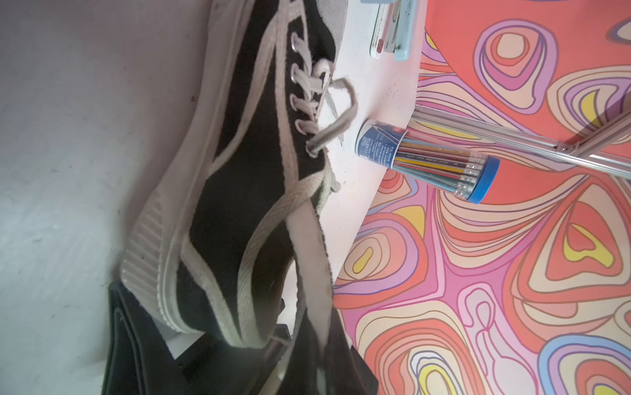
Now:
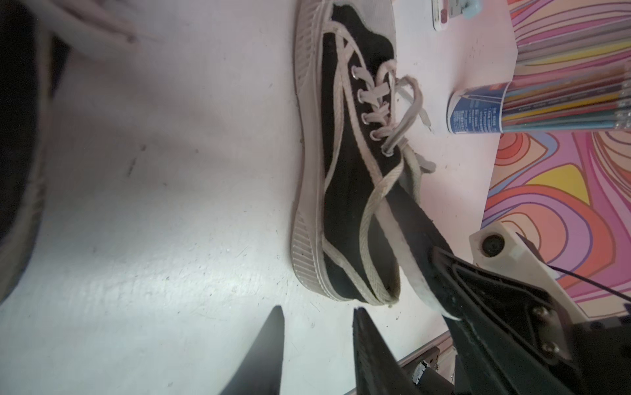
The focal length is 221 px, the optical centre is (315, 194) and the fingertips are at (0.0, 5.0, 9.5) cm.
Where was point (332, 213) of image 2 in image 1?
[212, 208]
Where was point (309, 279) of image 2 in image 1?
[142, 297]
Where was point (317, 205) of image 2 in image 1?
[191, 192]
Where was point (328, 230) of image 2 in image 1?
[197, 231]
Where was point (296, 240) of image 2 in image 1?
[138, 234]
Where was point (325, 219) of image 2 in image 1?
[198, 214]
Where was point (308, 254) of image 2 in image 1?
[152, 260]
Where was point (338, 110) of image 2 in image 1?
[260, 70]
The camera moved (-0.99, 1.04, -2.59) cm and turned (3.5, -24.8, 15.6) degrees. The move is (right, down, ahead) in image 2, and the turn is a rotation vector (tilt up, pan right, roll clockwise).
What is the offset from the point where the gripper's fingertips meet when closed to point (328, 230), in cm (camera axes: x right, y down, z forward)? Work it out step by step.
In image 1: (197, 231)
Lens distortion: small
Without the rotation = (197, 231) rotated by (-3.5, 24.8, -15.6) degrees = (315, 256)
Parallax in y = 256 − 230 = 26 px
Pixels from centre = 256 − 194 = 62 px
Depth = (focal length × move down − pixels from centre × move ahead) ÷ parallax = (221 × 1.04 − 62 × (-2.59)) ÷ 26 = (229.84 − (-160.58)) ÷ 26 = 390.42 ÷ 26 = 15.0 cm
Right of the camera = (x − centre x) × depth ÷ focal length = (328 − 315) × 15.0 ÷ 221 = 0.9 cm
Down from the camera = (y − centre y) × depth ÷ focal length = (230 − 194) × 15.0 ÷ 221 = 2.4 cm
Offset = (right, down, depth) − fingertips = (0.9, 2.4, 15.0) − (0.0, 5.0, 9.5) = (0.9, -2.6, 5.5) cm
Between the fingers? no
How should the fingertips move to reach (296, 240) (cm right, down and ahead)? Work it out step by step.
In image 1: (138, 234)
Lens distortion: small, but non-square pixels can throw off triangulation
Depth ≈ 17.5 cm
Right of the camera ≈ -1.5 cm
Down from the camera ≈ 3.4 cm
Offset = (right, down, depth) − fingertips = (-1.5, 3.4, 17.5) − (0.0, 5.0, 9.5) = (-1.5, -1.6, 8.0) cm
Between the fingers? no
